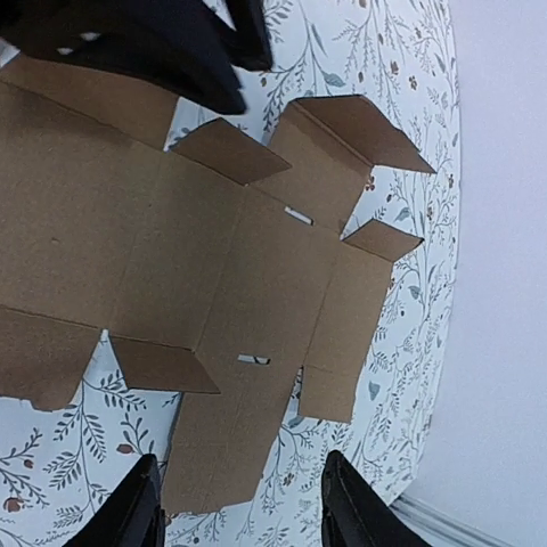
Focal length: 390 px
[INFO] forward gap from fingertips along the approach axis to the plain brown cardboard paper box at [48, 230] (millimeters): 101
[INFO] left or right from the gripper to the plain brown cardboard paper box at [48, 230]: left
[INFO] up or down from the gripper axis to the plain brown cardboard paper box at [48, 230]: up
